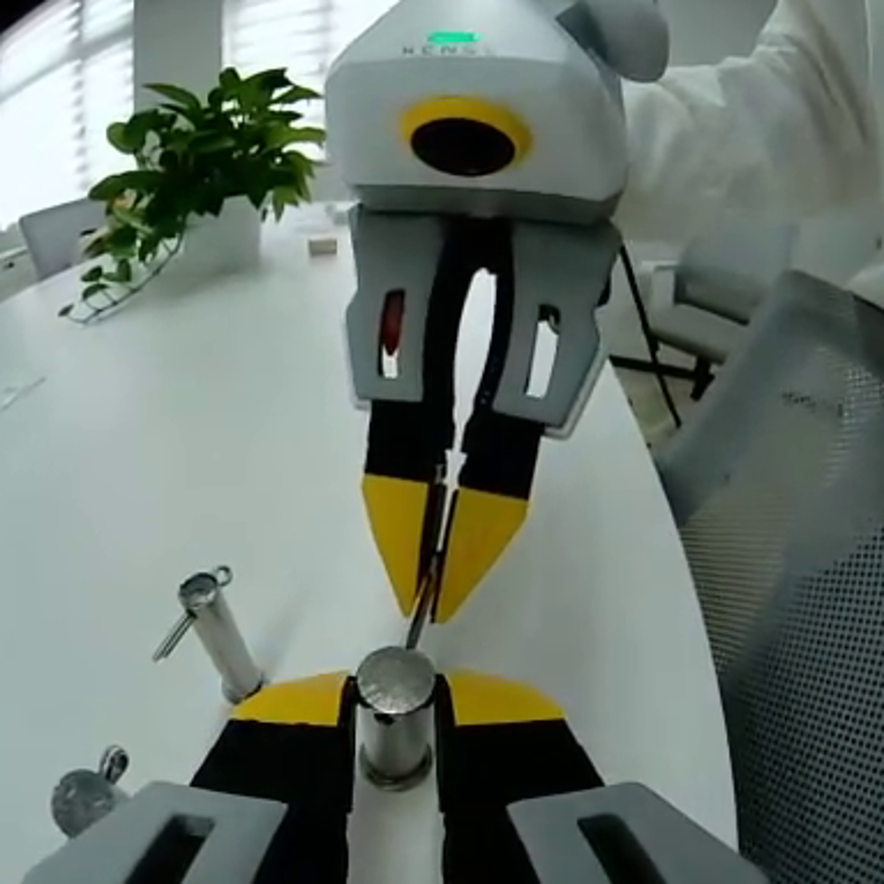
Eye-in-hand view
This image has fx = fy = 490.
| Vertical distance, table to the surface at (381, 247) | 14.4 centimetres. |
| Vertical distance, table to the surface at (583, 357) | 12.2 centimetres. |
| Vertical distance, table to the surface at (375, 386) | 10.7 centimetres. |
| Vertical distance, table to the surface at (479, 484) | 8.7 centimetres. |
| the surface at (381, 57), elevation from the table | 19.5 centimetres. |
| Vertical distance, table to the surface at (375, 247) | 14.4 centimetres. |
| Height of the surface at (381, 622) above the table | 0.0 centimetres. |
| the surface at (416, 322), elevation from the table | 12.4 centimetres. |
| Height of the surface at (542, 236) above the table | 15.2 centimetres. |
